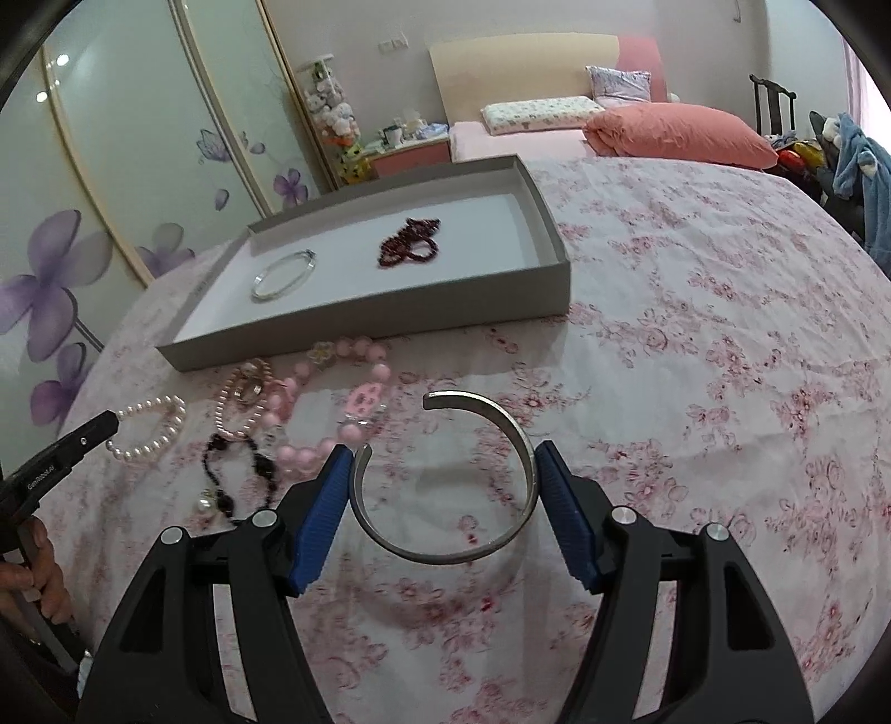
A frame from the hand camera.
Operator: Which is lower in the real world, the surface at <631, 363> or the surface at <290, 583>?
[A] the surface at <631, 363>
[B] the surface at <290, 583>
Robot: A
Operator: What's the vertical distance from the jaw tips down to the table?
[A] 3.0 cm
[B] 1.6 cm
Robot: B
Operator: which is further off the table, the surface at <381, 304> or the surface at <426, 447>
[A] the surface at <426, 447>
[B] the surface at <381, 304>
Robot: B
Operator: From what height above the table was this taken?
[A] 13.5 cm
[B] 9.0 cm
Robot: A
